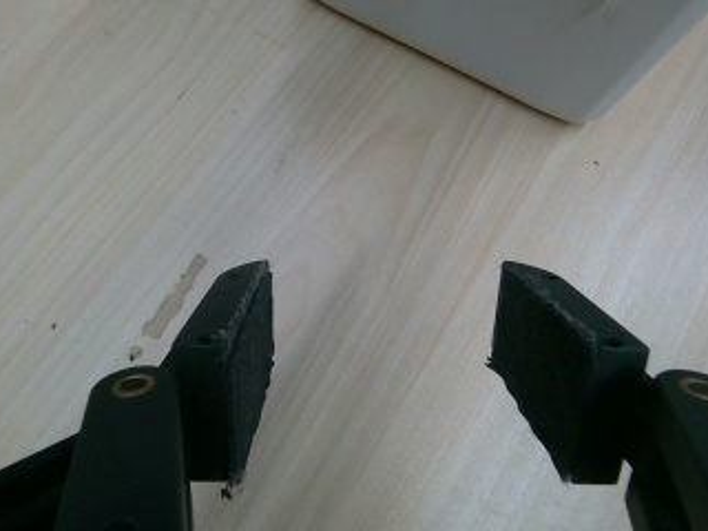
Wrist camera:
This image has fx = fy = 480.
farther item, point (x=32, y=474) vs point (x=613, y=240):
point (x=613, y=240)
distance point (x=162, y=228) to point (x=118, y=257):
2.1 centimeters
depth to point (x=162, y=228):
20.0 centimeters
